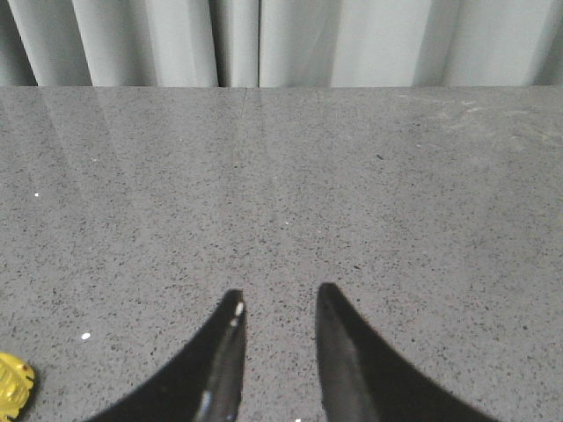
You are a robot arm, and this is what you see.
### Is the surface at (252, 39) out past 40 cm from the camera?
yep

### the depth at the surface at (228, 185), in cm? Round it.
I'd say 45 cm.

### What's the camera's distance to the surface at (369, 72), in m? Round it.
About 0.64 m.

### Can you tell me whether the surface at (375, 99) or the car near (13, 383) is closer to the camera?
The car near (13, 383).

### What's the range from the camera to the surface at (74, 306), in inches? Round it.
I'd say 13 in.

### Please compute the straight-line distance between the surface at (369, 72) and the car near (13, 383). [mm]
Estimated: 568 mm.

